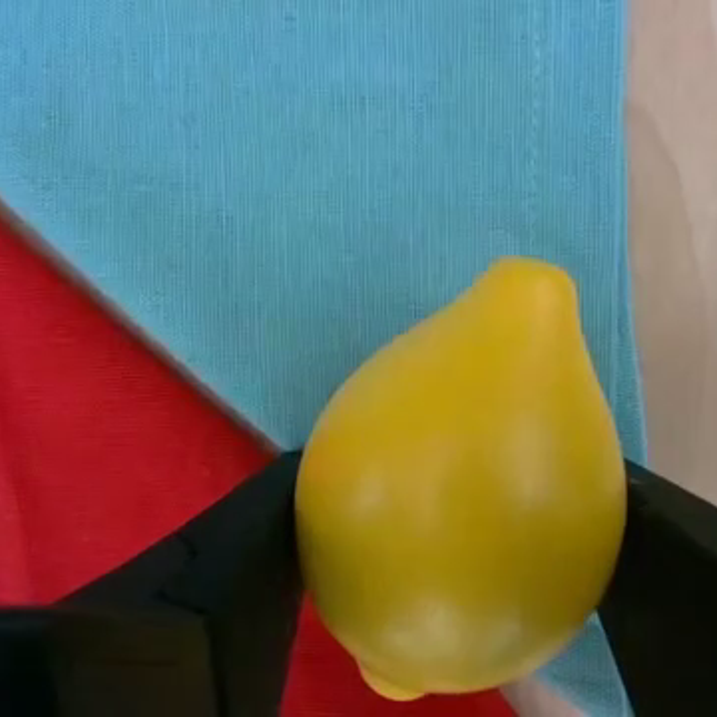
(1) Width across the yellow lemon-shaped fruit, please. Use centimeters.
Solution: 4.1 cm
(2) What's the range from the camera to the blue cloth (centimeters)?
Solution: 9.7 cm
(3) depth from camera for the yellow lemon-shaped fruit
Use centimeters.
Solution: 7.1 cm
